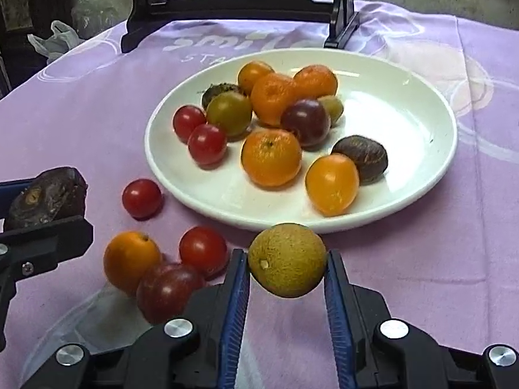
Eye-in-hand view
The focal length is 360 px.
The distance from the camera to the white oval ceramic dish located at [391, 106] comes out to 33cm.
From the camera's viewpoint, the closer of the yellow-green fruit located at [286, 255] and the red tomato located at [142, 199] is the yellow-green fruit.
